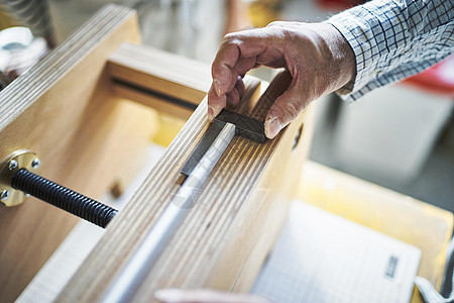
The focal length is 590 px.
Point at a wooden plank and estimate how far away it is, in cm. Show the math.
Location: (159, 78)
Edge pixels: (109, 63), (206, 93)
Size in pixels = √((206 - 109)² + (93 - 63)²) = 102 px
Real size ≈ 13.3 cm
Depth = focal length · real size / size in pixels = 590 · 13.3 / 102 = 76.9 cm
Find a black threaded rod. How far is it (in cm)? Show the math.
Location: (63, 198)
Edge pixels: (13, 176), (111, 218)
Size in pixels = √((111 - 13)² + (218 - 176)²) = 107 px
Real size ≈ 11.8 cm
Depth = focal length · real size / size in pixels = 590 · 11.8 / 107 = 65.1 cm
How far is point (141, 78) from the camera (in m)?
0.77
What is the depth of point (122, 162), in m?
0.90
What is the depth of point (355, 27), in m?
0.69
